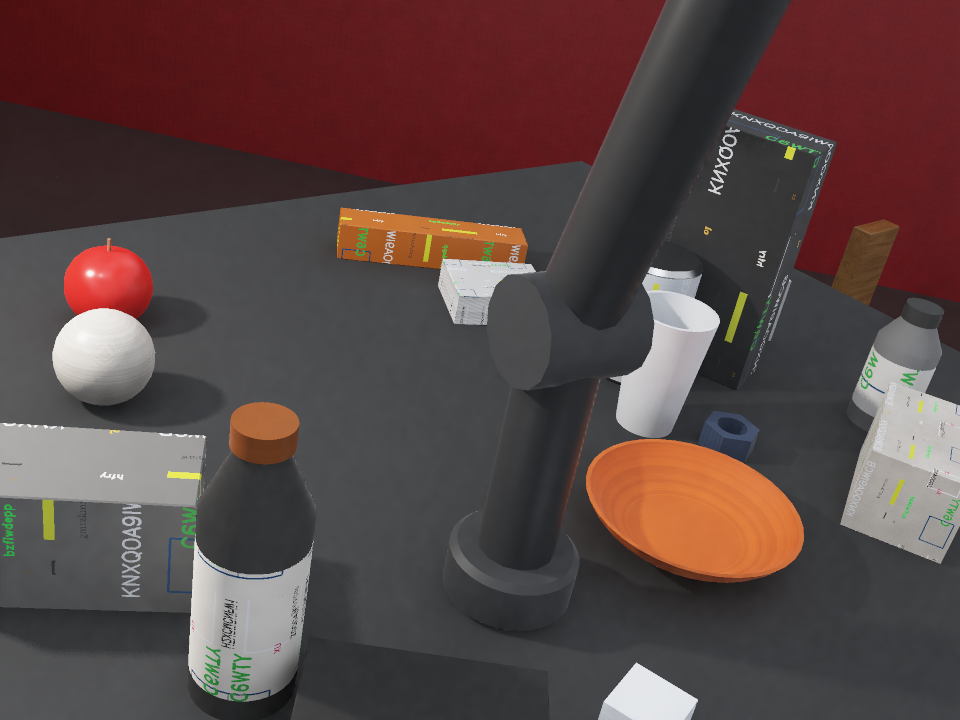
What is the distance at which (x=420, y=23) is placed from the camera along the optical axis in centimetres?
349.6

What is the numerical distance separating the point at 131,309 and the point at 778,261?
512 mm

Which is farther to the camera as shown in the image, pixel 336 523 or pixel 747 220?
pixel 747 220

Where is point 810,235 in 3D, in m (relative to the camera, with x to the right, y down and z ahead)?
(1.148, -0.432, 3.673)

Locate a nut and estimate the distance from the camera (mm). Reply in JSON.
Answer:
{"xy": [729, 435], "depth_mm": 809}

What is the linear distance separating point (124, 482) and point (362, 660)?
0.510 feet

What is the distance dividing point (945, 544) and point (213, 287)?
0.614 meters

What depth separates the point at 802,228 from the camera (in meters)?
0.881

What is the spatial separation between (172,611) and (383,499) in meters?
0.166

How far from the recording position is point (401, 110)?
143.40 inches

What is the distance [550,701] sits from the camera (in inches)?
22.54

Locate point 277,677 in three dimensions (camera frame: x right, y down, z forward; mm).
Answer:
(-100, 156, 520)

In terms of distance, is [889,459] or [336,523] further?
[889,459]

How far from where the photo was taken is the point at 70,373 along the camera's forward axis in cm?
70.0

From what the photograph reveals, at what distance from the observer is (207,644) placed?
1.656ft

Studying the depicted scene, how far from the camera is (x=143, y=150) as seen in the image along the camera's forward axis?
362.5 cm

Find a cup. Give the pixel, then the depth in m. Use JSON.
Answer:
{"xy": [666, 364], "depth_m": 0.786}

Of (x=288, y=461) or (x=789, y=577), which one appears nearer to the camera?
(x=288, y=461)

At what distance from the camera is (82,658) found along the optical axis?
543 millimetres
